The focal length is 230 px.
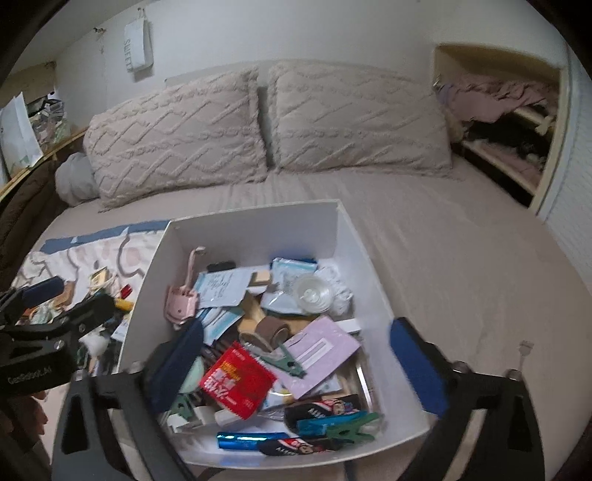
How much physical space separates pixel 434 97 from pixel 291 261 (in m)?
0.883

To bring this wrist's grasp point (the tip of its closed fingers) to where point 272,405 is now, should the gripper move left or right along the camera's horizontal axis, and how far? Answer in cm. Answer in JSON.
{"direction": "left", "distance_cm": 2.8}

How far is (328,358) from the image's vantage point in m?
0.227

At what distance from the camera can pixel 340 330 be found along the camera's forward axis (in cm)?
25.2

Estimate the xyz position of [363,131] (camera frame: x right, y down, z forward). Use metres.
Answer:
(0.206, -0.389, 0.628)

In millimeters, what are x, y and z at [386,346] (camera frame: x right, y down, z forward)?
(83, 86, 193)

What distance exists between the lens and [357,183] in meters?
0.627

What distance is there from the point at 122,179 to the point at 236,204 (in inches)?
17.83

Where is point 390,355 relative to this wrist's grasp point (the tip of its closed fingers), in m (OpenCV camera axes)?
(0.084, 0.057, 0.055)

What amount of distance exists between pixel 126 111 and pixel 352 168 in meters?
0.818

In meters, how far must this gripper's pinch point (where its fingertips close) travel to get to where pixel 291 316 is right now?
0.186

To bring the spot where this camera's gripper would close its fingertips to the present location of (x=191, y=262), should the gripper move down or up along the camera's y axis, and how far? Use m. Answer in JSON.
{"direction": "up", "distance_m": 0.025}

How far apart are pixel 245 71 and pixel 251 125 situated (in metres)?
0.197

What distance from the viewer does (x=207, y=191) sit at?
2.130 feet

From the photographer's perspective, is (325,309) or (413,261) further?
(413,261)

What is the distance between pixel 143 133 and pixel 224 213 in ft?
1.829

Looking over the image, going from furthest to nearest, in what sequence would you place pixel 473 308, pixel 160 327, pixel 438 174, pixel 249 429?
1. pixel 438 174
2. pixel 473 308
3. pixel 160 327
4. pixel 249 429

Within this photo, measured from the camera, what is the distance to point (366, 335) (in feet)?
0.826

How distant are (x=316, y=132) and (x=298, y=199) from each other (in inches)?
9.28

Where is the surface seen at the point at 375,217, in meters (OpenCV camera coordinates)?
(0.178, -0.085, 0.501)

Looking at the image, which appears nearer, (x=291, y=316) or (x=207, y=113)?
(x=291, y=316)

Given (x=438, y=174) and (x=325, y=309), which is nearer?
(x=325, y=309)

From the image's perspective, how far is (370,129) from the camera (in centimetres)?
62.7

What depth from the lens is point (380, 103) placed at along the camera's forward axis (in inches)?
23.81

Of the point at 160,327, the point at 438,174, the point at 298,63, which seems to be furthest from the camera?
the point at 438,174

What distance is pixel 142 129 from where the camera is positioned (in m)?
0.530

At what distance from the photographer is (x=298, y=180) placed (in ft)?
2.145
